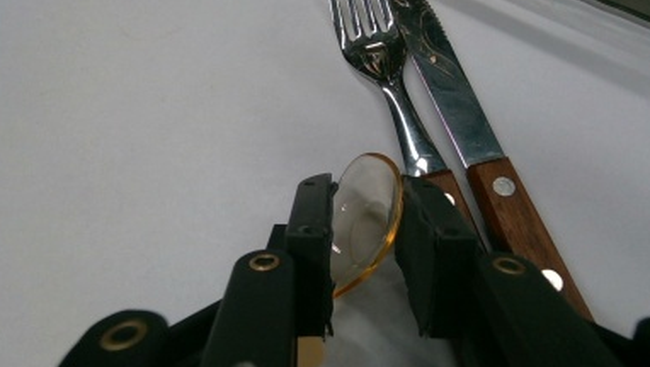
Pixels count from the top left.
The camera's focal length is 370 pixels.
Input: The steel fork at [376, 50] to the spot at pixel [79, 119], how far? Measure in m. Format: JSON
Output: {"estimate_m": 0.120}
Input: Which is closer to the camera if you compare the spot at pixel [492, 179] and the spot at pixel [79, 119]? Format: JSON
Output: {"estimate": "spot at pixel [492, 179]"}
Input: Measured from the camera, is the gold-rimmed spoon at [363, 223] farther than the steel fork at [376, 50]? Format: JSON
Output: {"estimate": false}
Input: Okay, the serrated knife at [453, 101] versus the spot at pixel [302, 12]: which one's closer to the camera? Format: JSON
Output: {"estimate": "serrated knife at [453, 101]"}
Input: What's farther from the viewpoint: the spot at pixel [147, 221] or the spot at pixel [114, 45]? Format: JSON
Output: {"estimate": "spot at pixel [114, 45]"}
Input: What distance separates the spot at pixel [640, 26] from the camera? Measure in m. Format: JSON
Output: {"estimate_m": 0.127}
